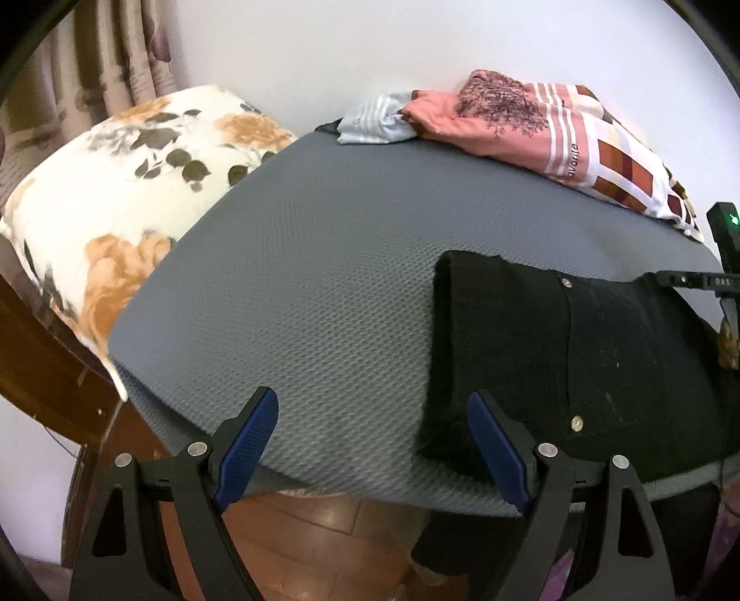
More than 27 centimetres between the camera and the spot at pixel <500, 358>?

No

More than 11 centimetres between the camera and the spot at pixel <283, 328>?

Yes

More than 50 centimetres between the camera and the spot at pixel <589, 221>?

No

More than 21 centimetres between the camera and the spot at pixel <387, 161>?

Yes

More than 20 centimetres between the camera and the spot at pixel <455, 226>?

Yes

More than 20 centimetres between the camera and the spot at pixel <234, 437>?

No

